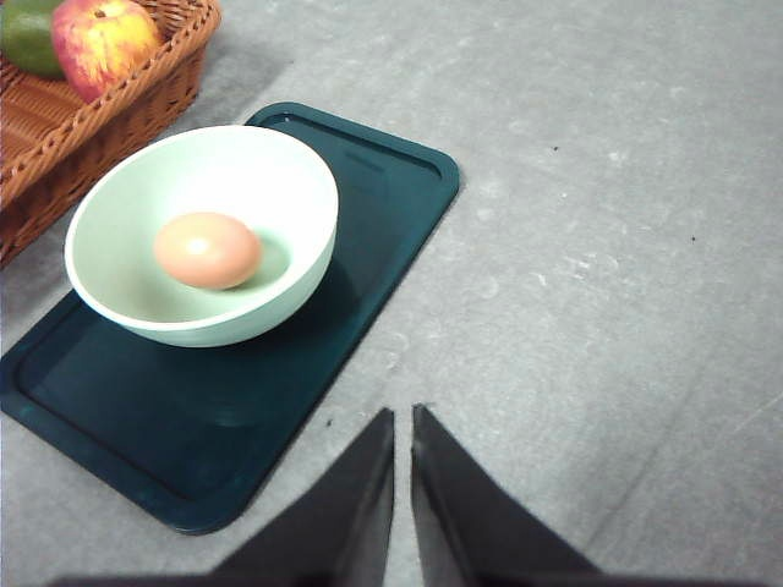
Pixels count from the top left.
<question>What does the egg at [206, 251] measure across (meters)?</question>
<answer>about 0.054 meters</answer>
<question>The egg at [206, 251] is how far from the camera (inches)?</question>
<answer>about 11.1 inches</answer>
